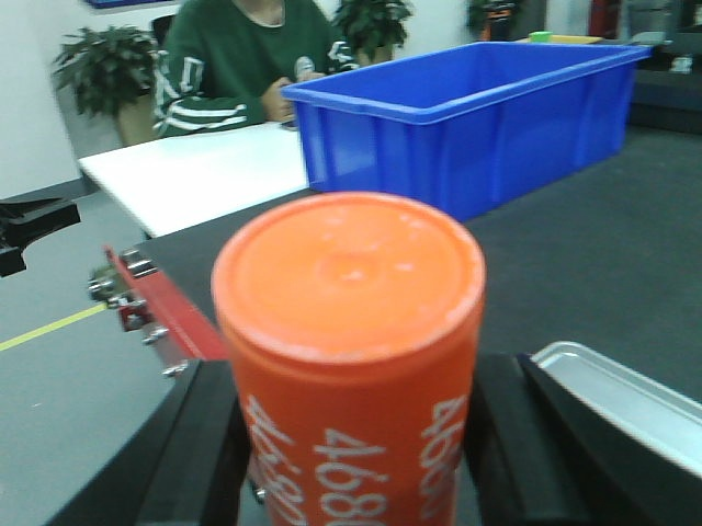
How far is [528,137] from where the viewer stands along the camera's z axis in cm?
79.5

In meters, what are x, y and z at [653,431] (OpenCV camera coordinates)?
(0.224, 0.138, 0.403)

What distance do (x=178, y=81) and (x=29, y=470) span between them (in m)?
1.076

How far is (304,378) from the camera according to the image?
0.075m

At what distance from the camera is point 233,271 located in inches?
3.52

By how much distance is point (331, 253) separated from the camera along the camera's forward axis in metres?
0.090

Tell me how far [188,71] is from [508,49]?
766mm

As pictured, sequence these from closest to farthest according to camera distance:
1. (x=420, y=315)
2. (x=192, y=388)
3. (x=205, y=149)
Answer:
(x=420, y=315)
(x=192, y=388)
(x=205, y=149)

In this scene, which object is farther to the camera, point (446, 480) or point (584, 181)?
point (584, 181)

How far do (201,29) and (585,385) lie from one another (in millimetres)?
1256

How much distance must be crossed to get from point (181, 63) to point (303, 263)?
1.387 m

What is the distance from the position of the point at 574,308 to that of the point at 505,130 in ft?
0.954

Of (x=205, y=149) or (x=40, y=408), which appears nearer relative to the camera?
(x=205, y=149)

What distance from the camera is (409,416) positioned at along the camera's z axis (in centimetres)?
8.1

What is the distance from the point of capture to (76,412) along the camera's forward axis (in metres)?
1.609

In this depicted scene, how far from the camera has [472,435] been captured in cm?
10.1

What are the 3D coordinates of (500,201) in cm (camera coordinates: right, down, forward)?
(22.2, -6.5, 79.7)

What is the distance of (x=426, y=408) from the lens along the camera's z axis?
0.267 feet

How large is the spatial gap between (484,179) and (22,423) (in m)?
1.492

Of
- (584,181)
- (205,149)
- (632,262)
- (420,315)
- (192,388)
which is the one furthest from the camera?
(205,149)

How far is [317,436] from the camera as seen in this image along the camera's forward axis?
82 millimetres

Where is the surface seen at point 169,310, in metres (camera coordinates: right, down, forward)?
(-0.210, 0.077, 0.633)

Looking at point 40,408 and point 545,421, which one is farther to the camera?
point 40,408
